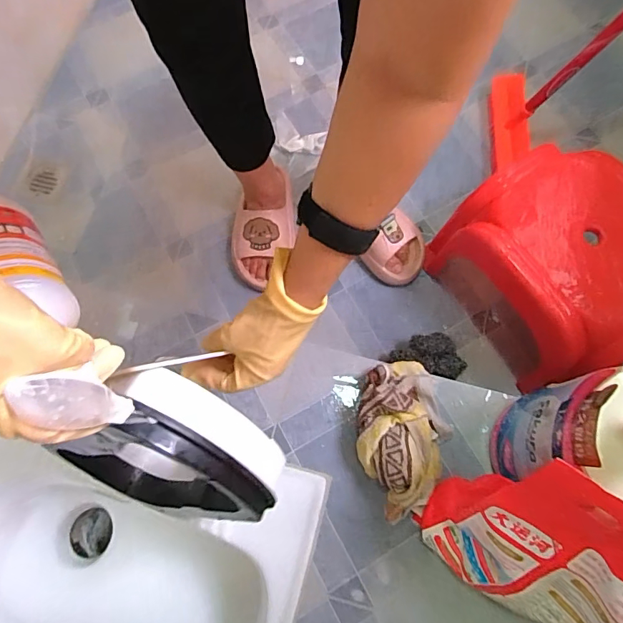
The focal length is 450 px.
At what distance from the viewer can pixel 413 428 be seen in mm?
561

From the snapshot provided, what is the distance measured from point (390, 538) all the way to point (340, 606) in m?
0.101

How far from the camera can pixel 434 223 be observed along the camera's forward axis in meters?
0.885

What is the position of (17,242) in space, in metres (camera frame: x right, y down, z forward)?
(-0.221, -0.052, 0.348)

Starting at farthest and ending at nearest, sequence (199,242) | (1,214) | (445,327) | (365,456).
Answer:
(199,242) → (445,327) → (365,456) → (1,214)

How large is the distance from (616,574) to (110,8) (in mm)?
1407

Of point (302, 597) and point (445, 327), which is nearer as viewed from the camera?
point (302, 597)

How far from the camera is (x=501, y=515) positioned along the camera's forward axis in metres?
0.408

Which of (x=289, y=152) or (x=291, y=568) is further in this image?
(x=289, y=152)

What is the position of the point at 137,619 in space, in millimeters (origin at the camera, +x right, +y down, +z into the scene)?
(-271, 485, 723)

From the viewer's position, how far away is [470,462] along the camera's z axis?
1.951ft

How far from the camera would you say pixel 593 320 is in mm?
605

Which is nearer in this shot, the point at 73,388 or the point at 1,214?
the point at 73,388

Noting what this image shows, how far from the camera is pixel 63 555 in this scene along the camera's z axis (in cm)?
75.2

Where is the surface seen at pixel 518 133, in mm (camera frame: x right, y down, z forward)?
(410, -351, 852)

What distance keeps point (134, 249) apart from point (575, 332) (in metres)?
0.785

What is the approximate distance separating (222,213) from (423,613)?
750 millimetres

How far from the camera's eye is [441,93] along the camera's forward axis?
257mm

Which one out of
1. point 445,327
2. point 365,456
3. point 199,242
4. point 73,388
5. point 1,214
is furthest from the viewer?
point 199,242

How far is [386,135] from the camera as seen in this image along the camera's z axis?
0.280 metres

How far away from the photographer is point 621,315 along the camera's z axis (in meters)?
0.594

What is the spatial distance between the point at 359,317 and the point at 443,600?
0.460m

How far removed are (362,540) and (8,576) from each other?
21.20 inches
